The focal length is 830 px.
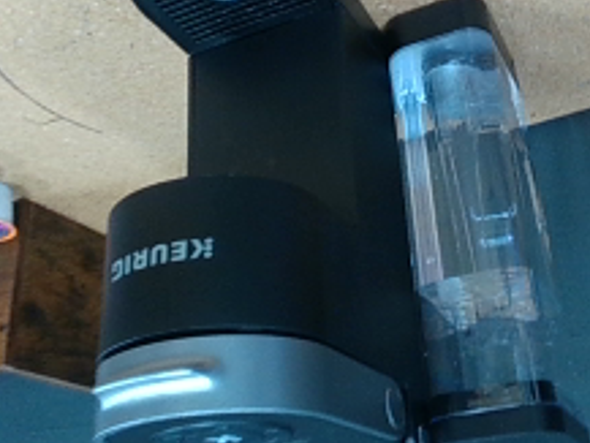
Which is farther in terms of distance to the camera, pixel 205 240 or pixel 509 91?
pixel 509 91

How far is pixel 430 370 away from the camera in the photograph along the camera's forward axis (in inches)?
19.80

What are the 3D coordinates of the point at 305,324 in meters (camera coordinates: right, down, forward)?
(0.005, 0.048, 0.389)

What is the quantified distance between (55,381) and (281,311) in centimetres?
51.3

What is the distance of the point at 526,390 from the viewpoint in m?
0.470

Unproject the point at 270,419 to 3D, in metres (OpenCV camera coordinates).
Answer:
(-0.011, 0.089, 0.381)

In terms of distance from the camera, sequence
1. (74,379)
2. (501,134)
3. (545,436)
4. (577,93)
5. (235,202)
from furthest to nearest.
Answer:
(74,379), (577,93), (501,134), (545,436), (235,202)

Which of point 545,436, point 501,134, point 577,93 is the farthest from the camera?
point 577,93

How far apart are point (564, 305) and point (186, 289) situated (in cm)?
41.8

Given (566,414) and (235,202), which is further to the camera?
(566,414)

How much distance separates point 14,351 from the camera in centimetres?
79.3

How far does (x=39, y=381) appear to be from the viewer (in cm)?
82.8

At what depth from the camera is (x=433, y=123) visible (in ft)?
1.875

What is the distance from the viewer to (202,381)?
360 millimetres

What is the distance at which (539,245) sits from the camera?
21.43 inches

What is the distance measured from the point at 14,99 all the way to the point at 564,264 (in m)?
0.476

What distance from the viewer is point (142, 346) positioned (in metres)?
0.378

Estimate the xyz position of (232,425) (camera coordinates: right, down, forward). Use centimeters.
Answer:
(-2.8, 9.2, 38.4)

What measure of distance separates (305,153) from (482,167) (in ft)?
0.408

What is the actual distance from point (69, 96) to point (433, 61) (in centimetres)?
30.0

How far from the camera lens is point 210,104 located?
56.0cm

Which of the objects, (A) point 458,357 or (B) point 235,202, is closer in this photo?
(B) point 235,202

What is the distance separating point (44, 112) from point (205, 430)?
0.402 meters
